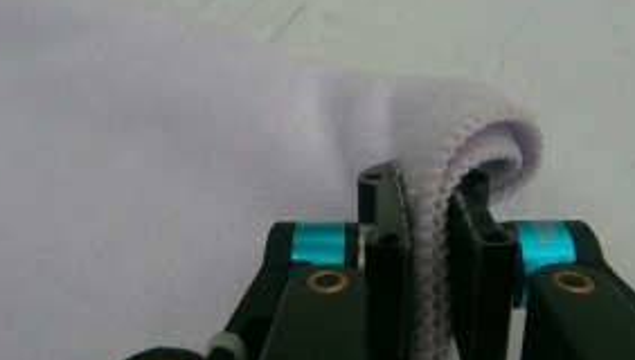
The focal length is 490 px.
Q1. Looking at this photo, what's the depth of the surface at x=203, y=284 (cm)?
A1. Seen from the camera, the surface at x=203, y=284 lies at a depth of 13.0 centimetres.

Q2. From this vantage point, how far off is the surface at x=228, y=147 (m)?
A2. The surface at x=228, y=147 is at a depth of 0.154 metres.

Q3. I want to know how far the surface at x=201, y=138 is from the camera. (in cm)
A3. The surface at x=201, y=138 sits 15.9 centimetres from the camera.

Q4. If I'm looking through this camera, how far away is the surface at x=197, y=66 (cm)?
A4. The surface at x=197, y=66 lies at roughly 17.9 centimetres from the camera.

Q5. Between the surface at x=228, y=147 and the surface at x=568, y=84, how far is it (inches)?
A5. The distance separating the surface at x=568, y=84 and the surface at x=228, y=147 is roughly 4.2 inches.

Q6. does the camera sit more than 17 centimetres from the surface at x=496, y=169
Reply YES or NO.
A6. NO

